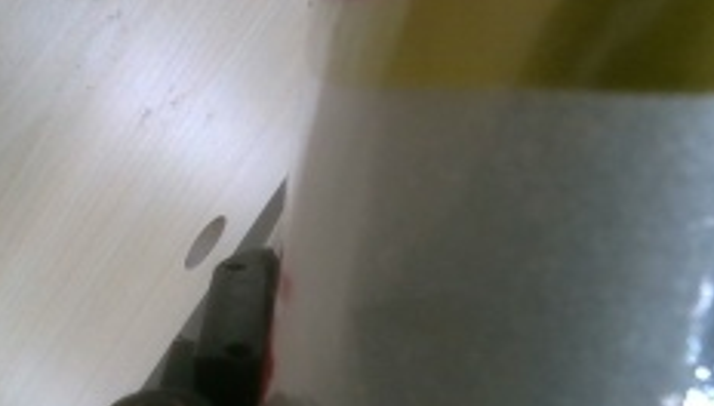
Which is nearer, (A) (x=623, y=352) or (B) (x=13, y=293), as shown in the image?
(A) (x=623, y=352)

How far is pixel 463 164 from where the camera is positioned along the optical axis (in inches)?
2.46

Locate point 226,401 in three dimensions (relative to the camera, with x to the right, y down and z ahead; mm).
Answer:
(-17, 26, 85)

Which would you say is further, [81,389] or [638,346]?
[81,389]

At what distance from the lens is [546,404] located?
6.0 centimetres

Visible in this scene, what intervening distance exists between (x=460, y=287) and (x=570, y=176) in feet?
0.04

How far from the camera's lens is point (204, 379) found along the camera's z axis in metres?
0.09

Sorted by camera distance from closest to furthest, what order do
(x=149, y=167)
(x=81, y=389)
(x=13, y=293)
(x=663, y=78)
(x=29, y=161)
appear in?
(x=663, y=78)
(x=29, y=161)
(x=13, y=293)
(x=149, y=167)
(x=81, y=389)

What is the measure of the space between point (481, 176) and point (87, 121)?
0.870 ft

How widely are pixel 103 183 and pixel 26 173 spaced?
65 millimetres

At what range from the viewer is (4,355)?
0.34 m

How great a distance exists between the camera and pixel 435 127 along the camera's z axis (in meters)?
0.06

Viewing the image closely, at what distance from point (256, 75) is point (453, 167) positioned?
0.38m

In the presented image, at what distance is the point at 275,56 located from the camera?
437 mm

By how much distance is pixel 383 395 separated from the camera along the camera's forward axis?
6.6cm

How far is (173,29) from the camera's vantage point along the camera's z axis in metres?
0.31

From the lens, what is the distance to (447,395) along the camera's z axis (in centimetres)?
6.2

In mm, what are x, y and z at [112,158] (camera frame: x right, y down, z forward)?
(-124, -23, 329)

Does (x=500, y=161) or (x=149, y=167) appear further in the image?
(x=149, y=167)

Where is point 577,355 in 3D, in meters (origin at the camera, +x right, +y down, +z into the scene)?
(0.019, 0.013, 0.059)

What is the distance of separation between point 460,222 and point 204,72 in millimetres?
325

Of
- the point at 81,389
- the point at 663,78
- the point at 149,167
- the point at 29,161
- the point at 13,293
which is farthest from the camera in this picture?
the point at 81,389
